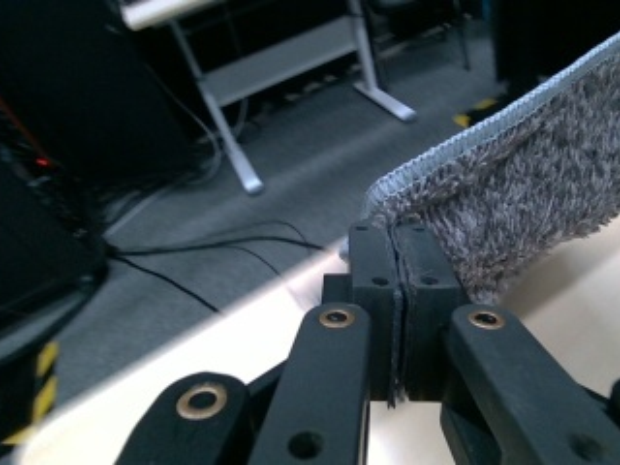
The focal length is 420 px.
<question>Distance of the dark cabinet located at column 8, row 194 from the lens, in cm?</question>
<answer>135.9 centimetres</answer>
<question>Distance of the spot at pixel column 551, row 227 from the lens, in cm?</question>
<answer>14.1 centimetres</answer>
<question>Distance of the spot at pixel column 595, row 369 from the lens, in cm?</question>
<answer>29.7 centimetres</answer>
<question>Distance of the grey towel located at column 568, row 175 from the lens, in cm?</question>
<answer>13.8 centimetres</answer>
